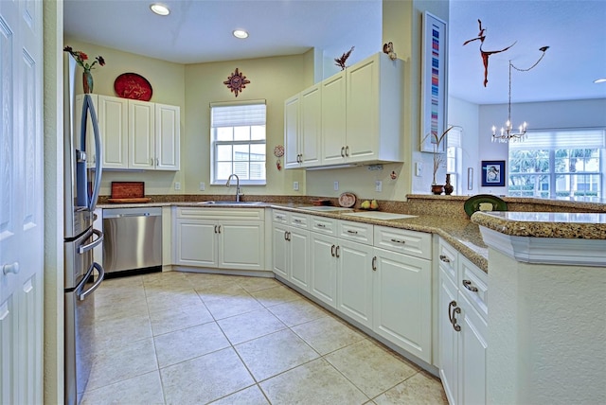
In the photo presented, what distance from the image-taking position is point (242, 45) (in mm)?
3820

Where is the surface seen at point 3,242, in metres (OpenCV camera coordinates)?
(-0.82, 0.11, 0.83)

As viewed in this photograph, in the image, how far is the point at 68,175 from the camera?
1.39 m

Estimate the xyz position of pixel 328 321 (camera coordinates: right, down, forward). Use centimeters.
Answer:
(20, 95, 243)

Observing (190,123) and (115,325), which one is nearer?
(115,325)

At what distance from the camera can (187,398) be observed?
1546 mm

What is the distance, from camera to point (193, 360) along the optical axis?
1.87m

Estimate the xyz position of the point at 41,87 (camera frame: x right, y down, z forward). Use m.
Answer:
(-0.99, -0.44, 1.15)

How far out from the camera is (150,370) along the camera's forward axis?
1767 millimetres

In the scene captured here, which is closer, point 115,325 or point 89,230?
point 89,230

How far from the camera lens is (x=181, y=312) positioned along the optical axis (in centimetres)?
256

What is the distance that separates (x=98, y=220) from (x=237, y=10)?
2646 millimetres

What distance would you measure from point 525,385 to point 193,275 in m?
3.57

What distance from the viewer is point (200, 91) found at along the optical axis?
14.1 feet

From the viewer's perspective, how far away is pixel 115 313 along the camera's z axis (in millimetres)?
2516

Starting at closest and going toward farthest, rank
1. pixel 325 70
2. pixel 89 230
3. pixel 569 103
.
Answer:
pixel 89 230 → pixel 325 70 → pixel 569 103

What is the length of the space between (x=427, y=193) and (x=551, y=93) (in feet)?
16.2

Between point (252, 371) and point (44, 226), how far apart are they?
1.28 metres

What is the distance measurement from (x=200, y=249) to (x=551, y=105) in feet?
23.7

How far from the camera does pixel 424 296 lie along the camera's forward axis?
1.74m

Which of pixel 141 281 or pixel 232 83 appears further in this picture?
pixel 232 83

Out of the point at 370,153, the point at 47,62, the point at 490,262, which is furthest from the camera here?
the point at 370,153

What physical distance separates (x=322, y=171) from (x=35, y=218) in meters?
2.90
